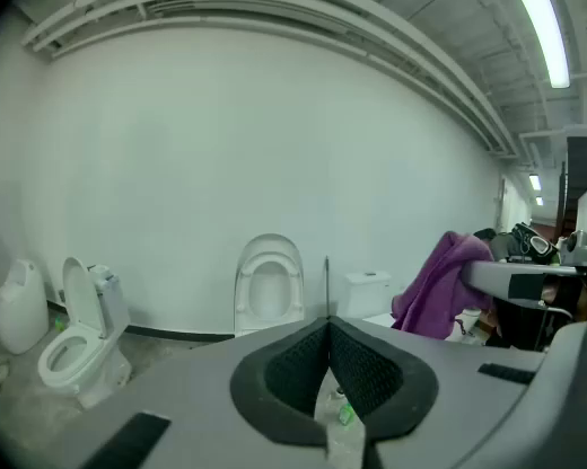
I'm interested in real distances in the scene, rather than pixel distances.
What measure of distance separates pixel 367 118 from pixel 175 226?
131.9cm

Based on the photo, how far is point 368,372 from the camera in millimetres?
63

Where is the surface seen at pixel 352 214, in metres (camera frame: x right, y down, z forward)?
(0.362, -0.123, 1.004)

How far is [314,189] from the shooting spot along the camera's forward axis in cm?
94.4

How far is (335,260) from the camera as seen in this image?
101.8 centimetres

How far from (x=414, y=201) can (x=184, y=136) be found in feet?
5.107

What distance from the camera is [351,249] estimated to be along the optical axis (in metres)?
1.030

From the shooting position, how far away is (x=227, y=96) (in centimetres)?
78.4

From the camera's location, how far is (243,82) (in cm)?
78.4

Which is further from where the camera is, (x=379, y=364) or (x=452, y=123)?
(x=452, y=123)

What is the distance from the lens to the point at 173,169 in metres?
0.797

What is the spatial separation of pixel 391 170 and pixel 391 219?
34.5 centimetres

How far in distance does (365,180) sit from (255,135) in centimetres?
70.1

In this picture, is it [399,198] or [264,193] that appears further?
[399,198]

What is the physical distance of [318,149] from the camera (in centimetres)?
91.5

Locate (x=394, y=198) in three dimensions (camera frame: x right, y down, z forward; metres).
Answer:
(0.698, -0.252, 1.050)

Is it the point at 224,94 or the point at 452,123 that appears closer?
the point at 224,94
